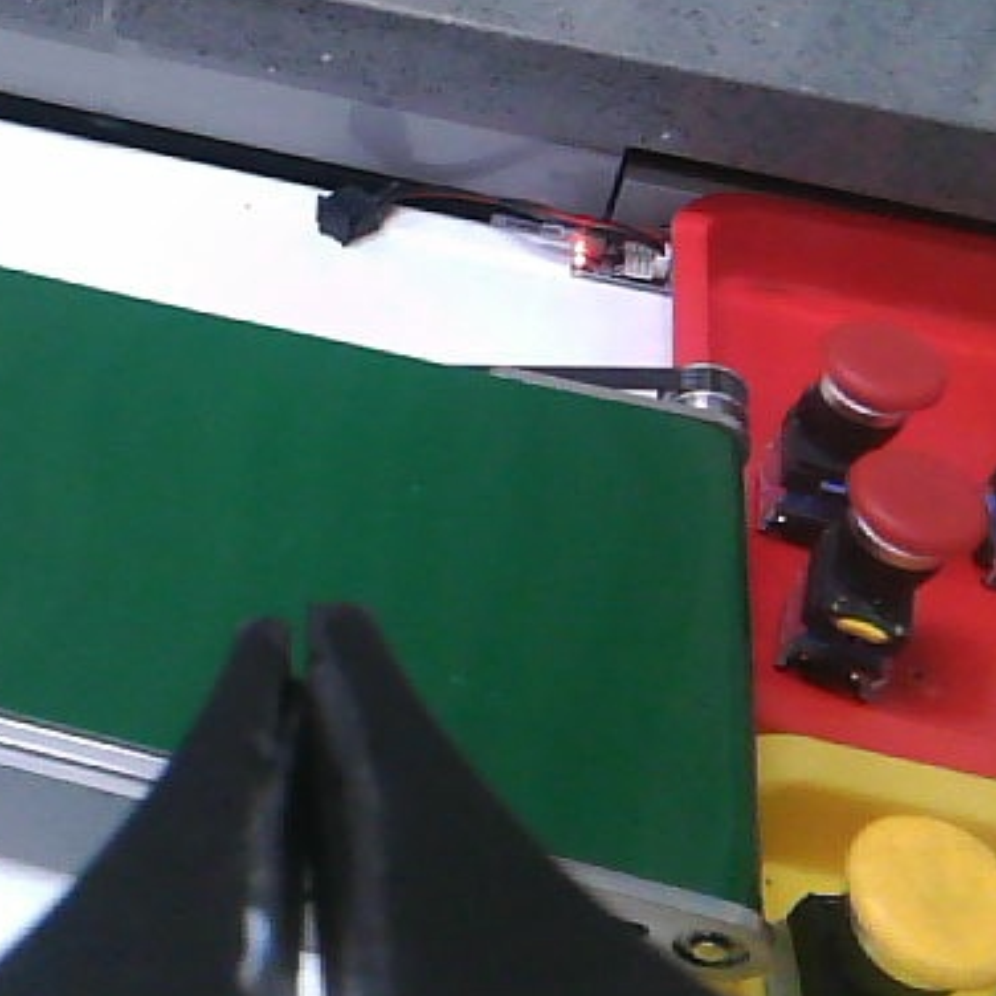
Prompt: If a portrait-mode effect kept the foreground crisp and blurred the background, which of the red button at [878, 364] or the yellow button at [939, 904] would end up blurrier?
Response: the red button

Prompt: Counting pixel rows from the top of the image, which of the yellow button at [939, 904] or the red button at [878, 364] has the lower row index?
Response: the red button

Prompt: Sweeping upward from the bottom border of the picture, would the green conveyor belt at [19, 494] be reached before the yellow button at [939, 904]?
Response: no

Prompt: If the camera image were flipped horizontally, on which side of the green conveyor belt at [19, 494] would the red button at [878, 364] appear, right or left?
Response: left

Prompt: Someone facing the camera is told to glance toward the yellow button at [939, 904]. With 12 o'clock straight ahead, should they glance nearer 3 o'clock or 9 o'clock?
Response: 9 o'clock

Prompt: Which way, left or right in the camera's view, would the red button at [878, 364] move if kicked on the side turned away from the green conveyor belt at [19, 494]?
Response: left

